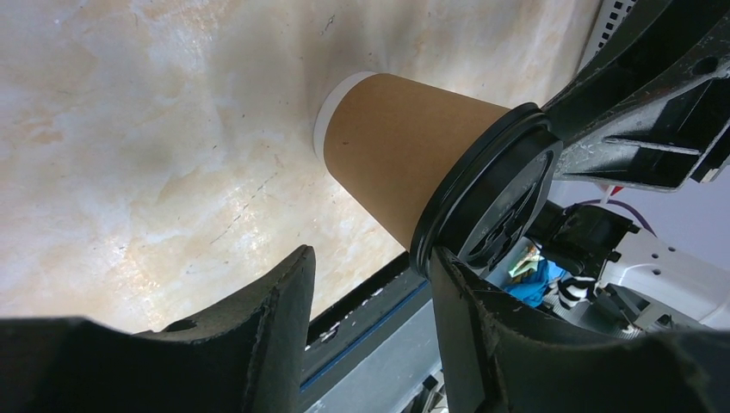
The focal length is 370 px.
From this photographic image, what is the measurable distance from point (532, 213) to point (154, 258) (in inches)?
6.97

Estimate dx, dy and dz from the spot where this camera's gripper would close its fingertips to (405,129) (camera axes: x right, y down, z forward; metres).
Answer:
(0.014, -0.052, 0.010)

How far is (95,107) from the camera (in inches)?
4.79

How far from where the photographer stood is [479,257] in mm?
164

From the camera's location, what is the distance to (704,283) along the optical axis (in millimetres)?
399

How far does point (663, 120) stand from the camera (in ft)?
0.592

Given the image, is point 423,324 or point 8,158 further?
point 423,324

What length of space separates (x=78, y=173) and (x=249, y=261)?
103 millimetres

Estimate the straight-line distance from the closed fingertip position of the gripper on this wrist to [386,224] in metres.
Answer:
0.024

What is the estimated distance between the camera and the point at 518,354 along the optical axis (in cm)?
5.7

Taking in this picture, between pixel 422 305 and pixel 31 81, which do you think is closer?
pixel 31 81

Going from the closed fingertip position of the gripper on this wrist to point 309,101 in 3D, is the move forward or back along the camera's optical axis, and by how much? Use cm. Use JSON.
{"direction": "forward", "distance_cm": 3.5}

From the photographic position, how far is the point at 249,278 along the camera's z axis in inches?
8.83

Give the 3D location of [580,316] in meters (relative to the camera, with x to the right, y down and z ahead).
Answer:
(0.585, 0.306, 1.030)

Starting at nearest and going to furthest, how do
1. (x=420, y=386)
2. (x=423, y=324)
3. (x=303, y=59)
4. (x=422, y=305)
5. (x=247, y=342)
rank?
(x=247, y=342), (x=303, y=59), (x=422, y=305), (x=423, y=324), (x=420, y=386)

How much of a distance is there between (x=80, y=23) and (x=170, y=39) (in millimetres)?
25

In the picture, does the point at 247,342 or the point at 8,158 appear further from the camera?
the point at 8,158

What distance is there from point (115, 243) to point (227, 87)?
0.260ft

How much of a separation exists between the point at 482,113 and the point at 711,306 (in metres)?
0.420

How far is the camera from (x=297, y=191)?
214 mm

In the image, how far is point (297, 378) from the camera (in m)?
0.112

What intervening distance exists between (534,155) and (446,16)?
0.425 feet

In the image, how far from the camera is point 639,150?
0.193m

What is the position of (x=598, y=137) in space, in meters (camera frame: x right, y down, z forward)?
(0.110, -0.033, 0.178)

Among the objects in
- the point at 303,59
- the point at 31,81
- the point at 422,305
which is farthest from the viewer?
the point at 422,305

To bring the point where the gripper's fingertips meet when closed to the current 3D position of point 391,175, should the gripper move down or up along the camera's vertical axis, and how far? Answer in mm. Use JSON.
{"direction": "up", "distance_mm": 32}

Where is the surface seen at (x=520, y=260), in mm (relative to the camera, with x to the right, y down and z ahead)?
(329, 118, 818)
